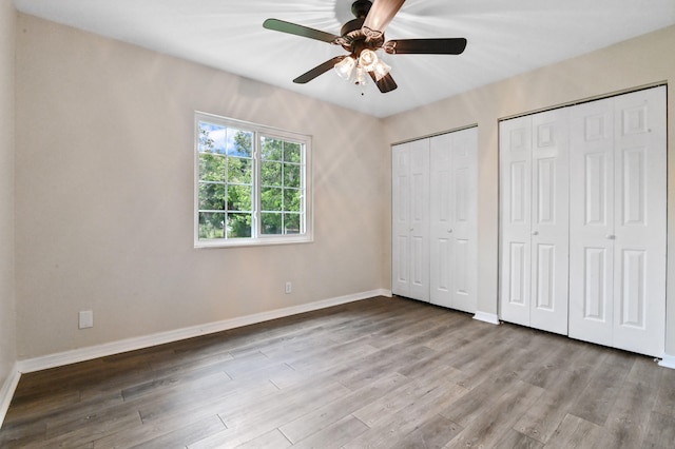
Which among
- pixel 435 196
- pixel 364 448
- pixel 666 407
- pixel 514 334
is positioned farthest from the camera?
pixel 435 196

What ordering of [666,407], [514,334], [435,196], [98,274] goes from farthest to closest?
1. [435,196]
2. [514,334]
3. [98,274]
4. [666,407]

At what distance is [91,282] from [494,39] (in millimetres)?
3809

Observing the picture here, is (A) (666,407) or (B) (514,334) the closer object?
(A) (666,407)

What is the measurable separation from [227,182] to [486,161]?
2831mm

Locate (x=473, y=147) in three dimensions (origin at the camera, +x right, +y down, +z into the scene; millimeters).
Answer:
(1570, -898, 3600)

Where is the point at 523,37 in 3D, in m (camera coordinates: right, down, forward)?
(1.51, -1.52, 2.52)

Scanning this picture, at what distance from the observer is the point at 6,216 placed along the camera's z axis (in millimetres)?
2014

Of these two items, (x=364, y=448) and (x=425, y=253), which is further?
(x=425, y=253)

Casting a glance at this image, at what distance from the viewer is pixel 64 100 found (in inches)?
93.7

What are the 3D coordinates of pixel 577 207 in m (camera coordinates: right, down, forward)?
(2.21, -0.16, 2.86)

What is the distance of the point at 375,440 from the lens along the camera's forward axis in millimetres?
1574

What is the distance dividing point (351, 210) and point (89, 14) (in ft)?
10.3

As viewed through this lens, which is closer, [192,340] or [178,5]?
[178,5]

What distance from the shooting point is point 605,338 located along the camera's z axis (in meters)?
2.71

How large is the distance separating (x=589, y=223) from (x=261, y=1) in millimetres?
3244

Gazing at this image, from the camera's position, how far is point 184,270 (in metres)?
2.92

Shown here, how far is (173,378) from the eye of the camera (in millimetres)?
2174

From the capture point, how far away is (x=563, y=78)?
114 inches

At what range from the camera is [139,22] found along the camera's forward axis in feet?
7.71

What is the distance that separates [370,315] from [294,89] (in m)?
2.77

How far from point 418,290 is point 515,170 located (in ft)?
6.25

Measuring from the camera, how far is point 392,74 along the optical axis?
316 centimetres
